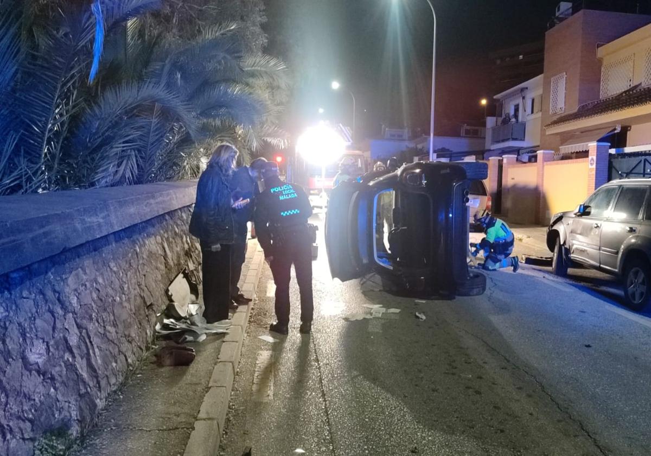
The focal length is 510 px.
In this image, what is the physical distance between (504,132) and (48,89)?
103 feet

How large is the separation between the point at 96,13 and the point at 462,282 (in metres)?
5.01

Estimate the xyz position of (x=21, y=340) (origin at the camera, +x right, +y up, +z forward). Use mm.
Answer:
(-1685, -621, 2832)

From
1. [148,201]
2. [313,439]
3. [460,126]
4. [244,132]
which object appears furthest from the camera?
[460,126]

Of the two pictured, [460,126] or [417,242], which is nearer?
[417,242]

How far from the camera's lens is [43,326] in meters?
3.07

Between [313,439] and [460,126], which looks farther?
[460,126]

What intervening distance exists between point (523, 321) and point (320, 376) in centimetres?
314

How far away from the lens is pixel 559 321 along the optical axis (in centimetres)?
666

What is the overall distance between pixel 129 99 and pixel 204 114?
8.99ft

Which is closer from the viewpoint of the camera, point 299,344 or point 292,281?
point 299,344

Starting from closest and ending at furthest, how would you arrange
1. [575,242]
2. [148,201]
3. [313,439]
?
[313,439] < [148,201] < [575,242]

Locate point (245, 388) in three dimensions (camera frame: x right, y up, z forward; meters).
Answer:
(-0.73, -1.47, 4.68)

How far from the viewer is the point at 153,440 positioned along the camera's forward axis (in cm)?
341

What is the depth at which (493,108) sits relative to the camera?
48969mm

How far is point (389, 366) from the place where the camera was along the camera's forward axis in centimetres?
514

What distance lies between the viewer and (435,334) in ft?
20.3

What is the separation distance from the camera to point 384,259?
23.4ft

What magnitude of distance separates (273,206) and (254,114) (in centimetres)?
380

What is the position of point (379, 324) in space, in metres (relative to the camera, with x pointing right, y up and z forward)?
(0.69, -1.24, 6.54)

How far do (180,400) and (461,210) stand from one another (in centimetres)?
380

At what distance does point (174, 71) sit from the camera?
811 centimetres

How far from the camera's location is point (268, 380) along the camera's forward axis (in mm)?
4848
